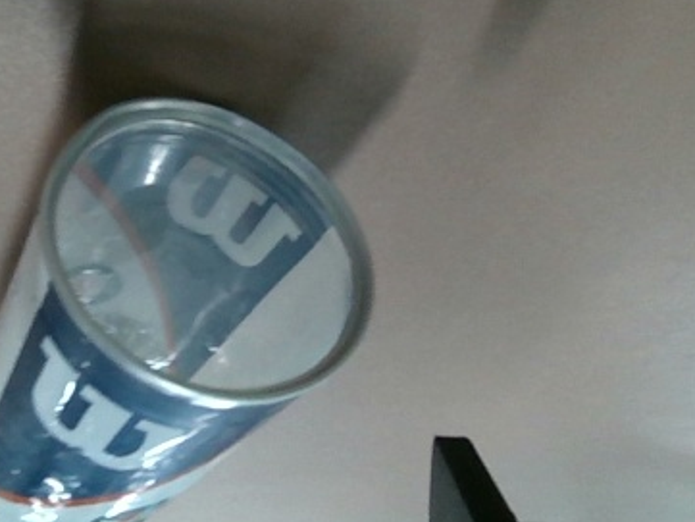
Which lies at the greater depth: pixel 426,189 or pixel 674,314? Answer: pixel 674,314
Which lies at the greater depth: pixel 220,124 or pixel 399,391? Answer: pixel 399,391
Which lies at the greater depth: pixel 168,158 or pixel 563,259? Answer: pixel 563,259
So how far away from us is pixel 459,430 in this picture (cm)? Answer: about 37.8 centimetres
